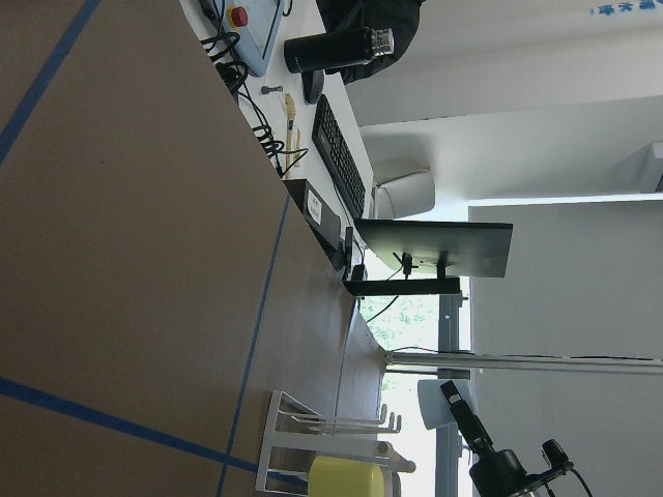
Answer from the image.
I'd like the distance from the camera to the black bottle at x=350, y=47. (in centimeters) Digits only.
98.3
The black bottle at x=350, y=47 — real length, in centimeters? Digits only.
22.7
